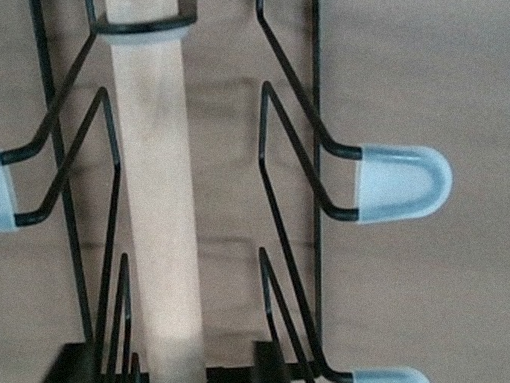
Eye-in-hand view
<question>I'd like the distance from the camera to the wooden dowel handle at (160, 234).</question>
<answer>around 0.139 m</answer>
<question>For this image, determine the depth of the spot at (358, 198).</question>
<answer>around 0.153 m</answer>
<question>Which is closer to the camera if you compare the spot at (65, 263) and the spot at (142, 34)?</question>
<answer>the spot at (142, 34)</answer>
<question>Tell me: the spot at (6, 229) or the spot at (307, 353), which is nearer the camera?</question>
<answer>the spot at (6, 229)</answer>
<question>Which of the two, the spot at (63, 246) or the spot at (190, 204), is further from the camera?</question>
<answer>the spot at (63, 246)</answer>
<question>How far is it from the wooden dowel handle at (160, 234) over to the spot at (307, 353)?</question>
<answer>around 0.237 m</answer>
